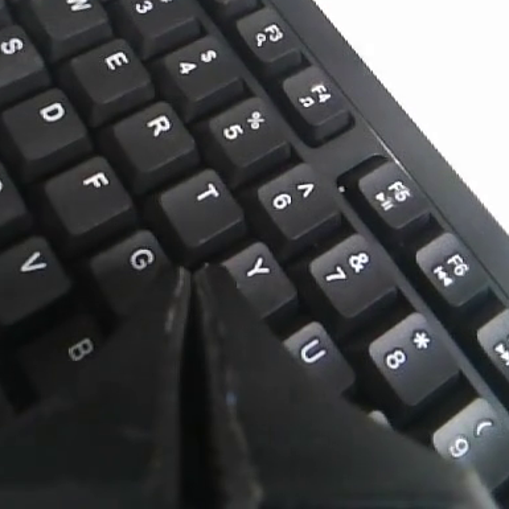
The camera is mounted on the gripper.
Align with the keys: left or right?
left
How far forward until the jaws are level with the keys?
~3.3 cm
